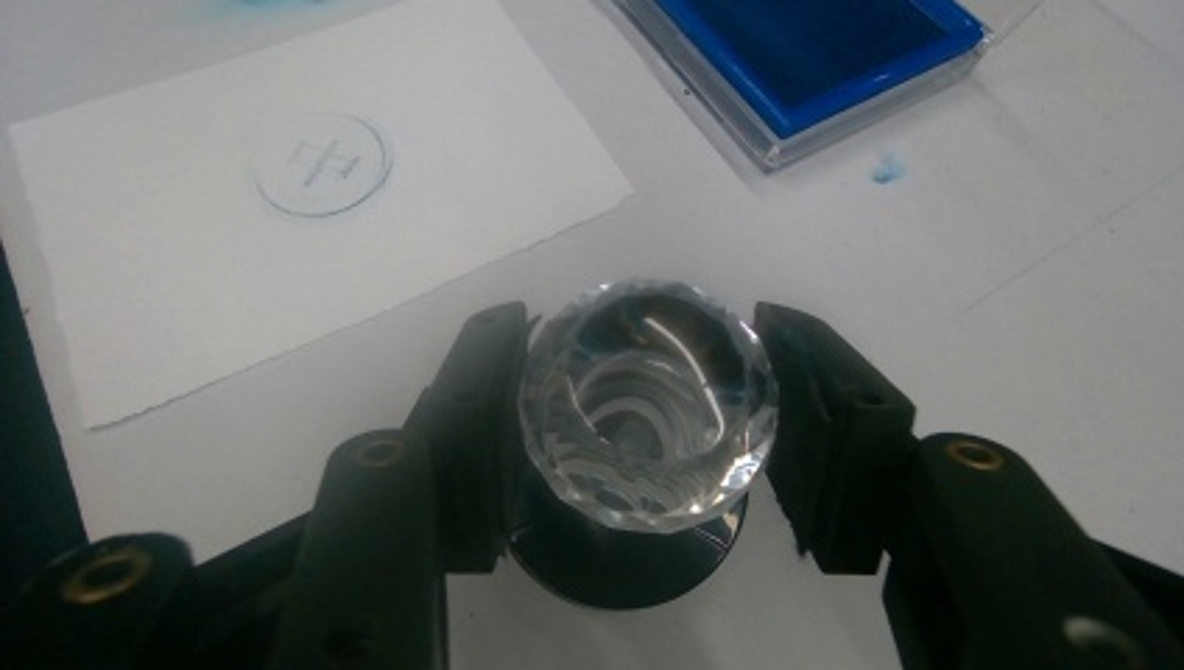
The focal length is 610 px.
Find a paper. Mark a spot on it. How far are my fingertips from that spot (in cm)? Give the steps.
Where the fingertips would meet: at (638, 381), depth ≈ 11.2 cm
Paper: at (269, 194), depth ≈ 17.0 cm
Ahead = object depth - fingertip depth = 17.0 - 11.2 = 5.8 cm
Right of the fingertips ≈ -9.9 cm
Down from the fingertips ≈ -4.8 cm
Total distance = √(ahead² + right² + down²) = √(5.8² + (-9.9)² + (-4.8)²) = 12.4 cm
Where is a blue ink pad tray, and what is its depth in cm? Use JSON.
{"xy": [802, 68], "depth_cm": 17.9}
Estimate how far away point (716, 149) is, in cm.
18.5
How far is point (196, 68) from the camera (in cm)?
18.7
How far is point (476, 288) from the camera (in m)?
0.161
